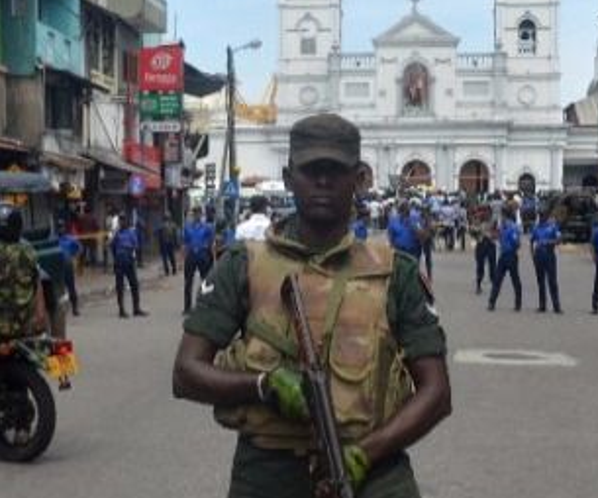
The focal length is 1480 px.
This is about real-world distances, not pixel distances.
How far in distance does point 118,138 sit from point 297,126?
46949mm

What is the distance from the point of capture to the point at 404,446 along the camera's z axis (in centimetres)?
365

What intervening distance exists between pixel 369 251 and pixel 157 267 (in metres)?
39.2

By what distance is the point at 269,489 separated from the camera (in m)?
3.67

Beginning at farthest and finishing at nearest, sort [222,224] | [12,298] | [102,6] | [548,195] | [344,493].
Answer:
[548,195], [102,6], [222,224], [12,298], [344,493]

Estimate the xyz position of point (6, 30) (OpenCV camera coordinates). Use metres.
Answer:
(-7.40, -5.54, 37.53)

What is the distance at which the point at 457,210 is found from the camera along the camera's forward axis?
5562 centimetres

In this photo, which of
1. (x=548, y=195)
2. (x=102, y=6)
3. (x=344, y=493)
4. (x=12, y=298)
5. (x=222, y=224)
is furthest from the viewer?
(x=548, y=195)

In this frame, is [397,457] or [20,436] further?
[20,436]

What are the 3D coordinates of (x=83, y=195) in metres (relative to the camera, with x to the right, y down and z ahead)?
(-6.31, -1.58, 43.27)

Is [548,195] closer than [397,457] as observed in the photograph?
No

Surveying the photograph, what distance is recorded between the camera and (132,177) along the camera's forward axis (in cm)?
4682

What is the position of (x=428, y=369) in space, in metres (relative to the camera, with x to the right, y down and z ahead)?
(0.32, 0.30, 3.73)

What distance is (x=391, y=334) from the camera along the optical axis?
12.2ft

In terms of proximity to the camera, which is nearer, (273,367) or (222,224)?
(273,367)

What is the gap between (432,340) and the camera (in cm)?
376

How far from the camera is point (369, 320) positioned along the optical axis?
367 cm

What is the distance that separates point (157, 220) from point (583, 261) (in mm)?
17790

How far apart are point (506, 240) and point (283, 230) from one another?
20.3 metres

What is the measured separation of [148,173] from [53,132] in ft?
31.7

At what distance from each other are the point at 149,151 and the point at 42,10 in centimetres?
1194

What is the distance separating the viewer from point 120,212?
47.9 meters

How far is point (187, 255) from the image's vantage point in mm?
23667
